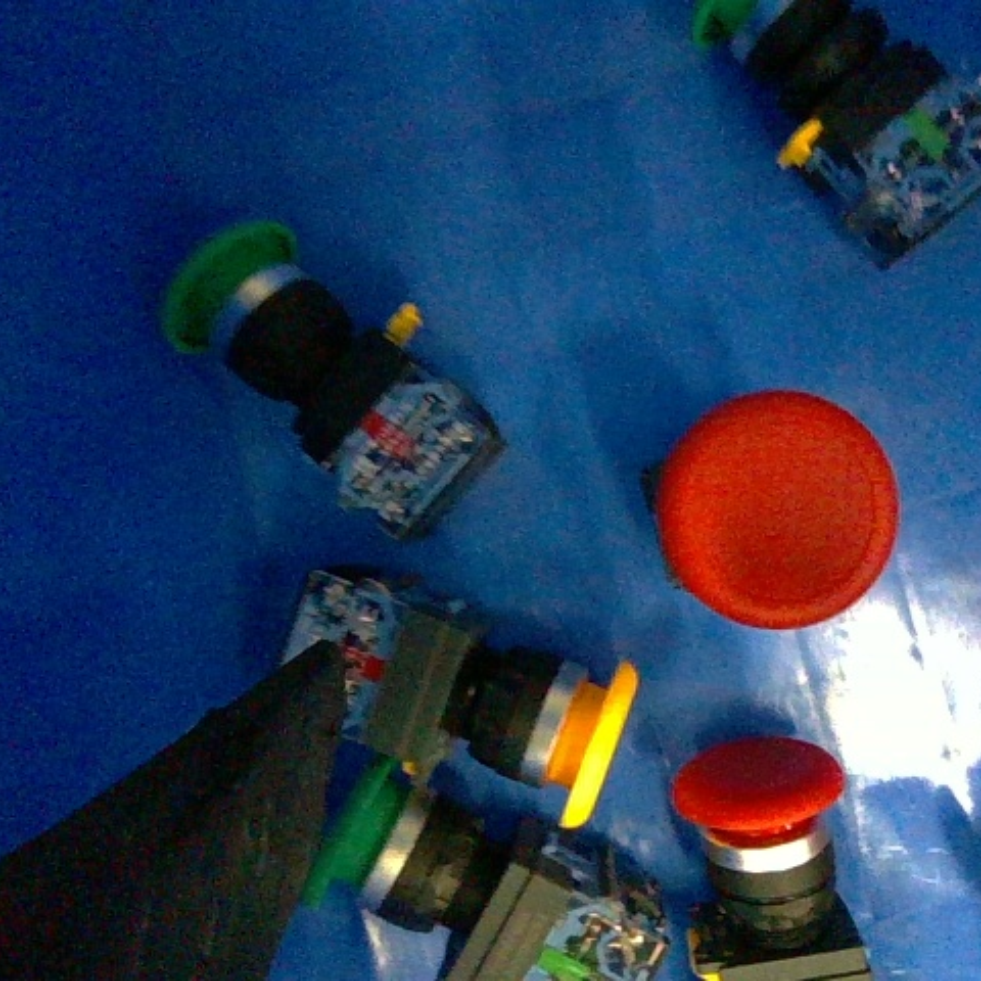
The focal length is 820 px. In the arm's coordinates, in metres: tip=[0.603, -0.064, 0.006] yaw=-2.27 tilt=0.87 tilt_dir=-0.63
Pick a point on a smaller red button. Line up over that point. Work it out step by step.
Smaller red button: pixel (759, 785)
Where the gripper would land: (661, 728)
Offset right in the picture ≈ 0.020 m
Offset up in the picture ≈ -0.013 m
Picture right, in the arm's axes = (cos(yaw), sin(yaw)) = (cos(-2.27), sin(-2.27)) = (-0.644, -0.765)
Picture up, in the arm's axes = (-sin(yaw), cos(yaw)) = (0.765, -0.644)
Move = offset right × picture right + offset up × picture up = 0.020 × (-0.644, -0.765) + (-0.013) × (0.765, -0.644) = (-0.023, -0.007) m
Target = tip + move = (0.603, -0.064) + (-0.023, -0.007) = (0.580, -0.071) m
Distance to move = √((-0.023)² + (-0.007)²) = 0.024 m
Lined up before the move (within 0.02 m)? 0.024 ≥ 0.02, so no
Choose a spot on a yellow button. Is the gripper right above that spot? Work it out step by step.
Yellow button: pixel (593, 742)
Where the gripper would land: (661, 728)
Offset right in the picture ≈ -0.014 m
Offset up in the picture ≈ -0.005 m
Picture right, in the arm's axes = (cos(yaw), sin(yaw)) = (cos(-2.27), sin(-2.27)) = (-0.644, -0.765)
Picture up, in the arm's axes = (-sin(yaw), cos(yaw)) = (0.765, -0.644)
Move = offset right × picture right + offset up × picture up = -0.014 × (-0.644, -0.765) + (-0.005) × (0.765, -0.644) = (0.005, 0.014) m
Target = tip + move = (0.603, -0.064) + (0.005, 0.014) = (0.608, -0.050) m
Distance to move = √(0.005² + 0.014²) = 0.015 m
Lined up (within 0.02 m)? 0.015 < 0.02, so yes
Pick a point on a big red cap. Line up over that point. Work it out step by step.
Big red cap: pixel (779, 509)
Where the gripper would land: (661, 728)
Offset right in the picture ≈ 0.018 m
Offset up in the picture ≈ 0.027 m
Picture right, in the arm's axes = (cos(yaw), sin(yaw)) = (cos(-2.27), sin(-2.27)) = (-0.644, -0.765)
Picture up, in the arm's axes = (-sin(yaw), cos(yaw)) = (0.765, -0.644)
Move = offset right × picture right + offset up × picture up = 0.018 × (-0.644, -0.765) + 0.027 × (0.765, -0.644) = (0.009, -0.031) m
Target = tip + move = (0.603, -0.064) + (0.009, -0.031) = (0.612, -0.095) m
Distance to move = √(0.009² + (-0.031)²) = 0.032 m
Lined up before the move (within 0.02 m)? 0.032 ≥ 0.02, so no
